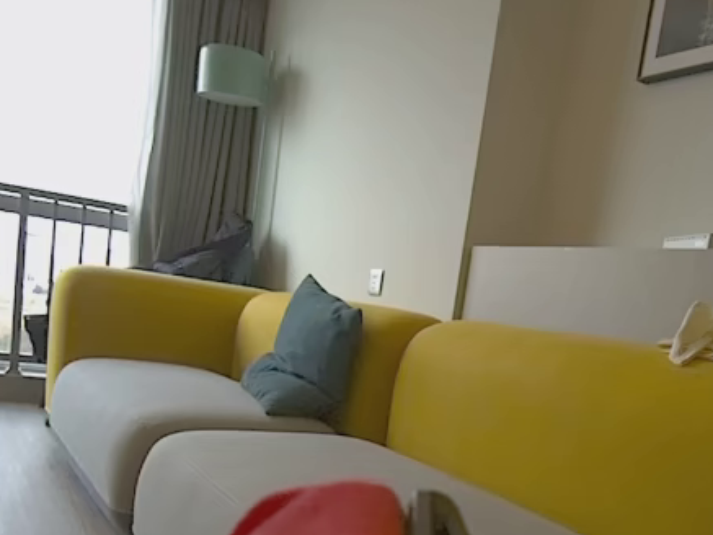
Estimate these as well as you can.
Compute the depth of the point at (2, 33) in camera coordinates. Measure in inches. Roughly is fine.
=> 136in
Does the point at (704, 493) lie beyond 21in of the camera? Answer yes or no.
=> yes
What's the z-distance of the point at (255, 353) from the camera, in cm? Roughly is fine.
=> 259cm
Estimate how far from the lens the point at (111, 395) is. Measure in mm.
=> 1992mm
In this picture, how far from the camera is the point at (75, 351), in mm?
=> 2715mm
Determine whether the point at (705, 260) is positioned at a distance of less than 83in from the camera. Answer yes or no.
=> yes
